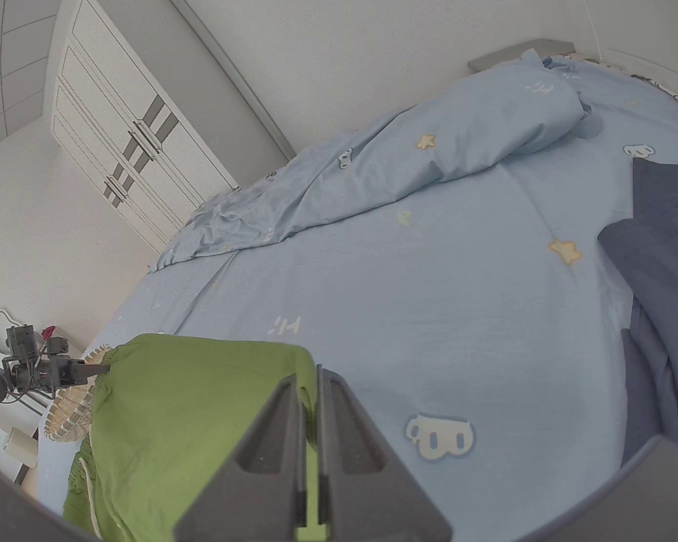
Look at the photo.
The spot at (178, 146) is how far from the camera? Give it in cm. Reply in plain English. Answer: The camera is separated from the spot at (178, 146) by 107 cm.
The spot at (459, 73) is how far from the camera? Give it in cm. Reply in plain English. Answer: The spot at (459, 73) is at a depth of 94 cm.
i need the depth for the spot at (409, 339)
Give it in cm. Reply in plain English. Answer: The spot at (409, 339) appears at a camera distance of 24 cm.
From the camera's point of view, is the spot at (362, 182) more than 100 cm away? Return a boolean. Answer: False
